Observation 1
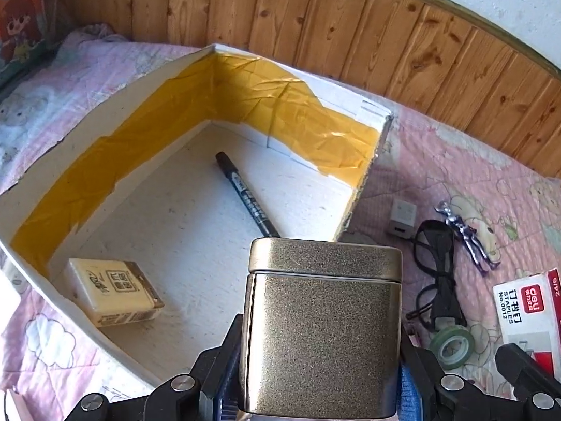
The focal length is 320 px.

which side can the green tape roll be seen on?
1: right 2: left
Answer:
1: right
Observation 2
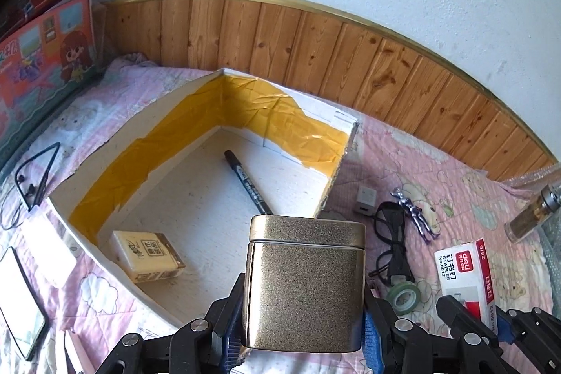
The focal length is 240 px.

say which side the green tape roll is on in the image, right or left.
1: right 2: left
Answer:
1: right
